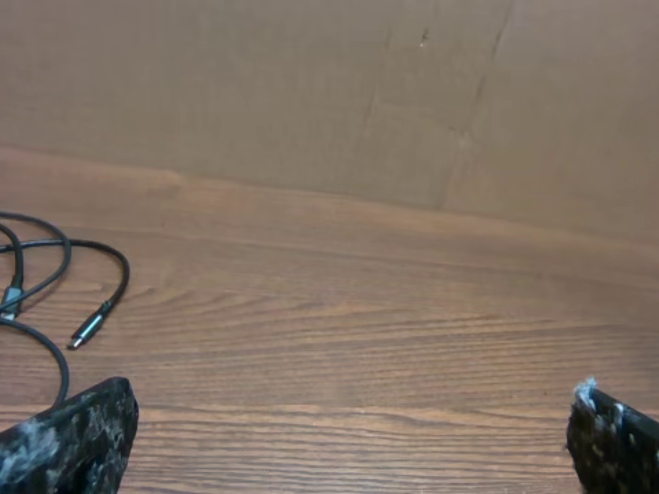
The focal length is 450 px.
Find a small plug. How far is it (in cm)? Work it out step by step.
Pixel: (92, 324)
Edges: (68, 348), (111, 306)
Size in the image = √((111 - 68)² + (348 - 306)²) = 60 px
Actual size ≈ 4.2 cm
Distance = focal length × actual size / size in the image = 450 × 4.2 / 60 = 31.5 cm
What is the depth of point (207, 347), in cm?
33.1
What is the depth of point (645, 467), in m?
0.071
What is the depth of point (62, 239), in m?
0.394
